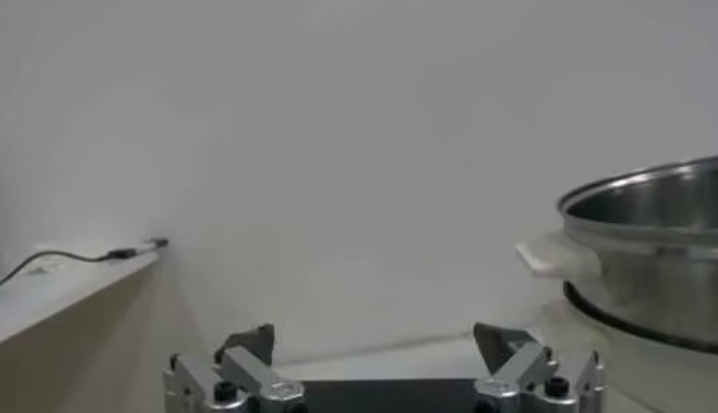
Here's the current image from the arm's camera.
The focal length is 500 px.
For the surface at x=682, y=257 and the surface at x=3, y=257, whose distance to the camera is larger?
the surface at x=3, y=257
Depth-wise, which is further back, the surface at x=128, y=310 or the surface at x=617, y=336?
the surface at x=128, y=310
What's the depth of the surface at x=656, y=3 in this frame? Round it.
~64 centimeters
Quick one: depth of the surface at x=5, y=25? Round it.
~69 centimeters
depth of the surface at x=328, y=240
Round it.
~71 centimeters
